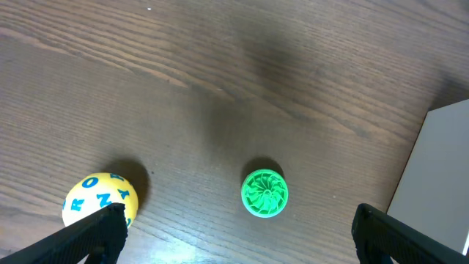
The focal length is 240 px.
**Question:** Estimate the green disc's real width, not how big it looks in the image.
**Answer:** approx. 5.0 centimetres

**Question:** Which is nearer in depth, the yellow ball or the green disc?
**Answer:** the yellow ball

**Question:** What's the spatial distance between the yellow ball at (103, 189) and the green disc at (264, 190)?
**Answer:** approx. 15.9 centimetres

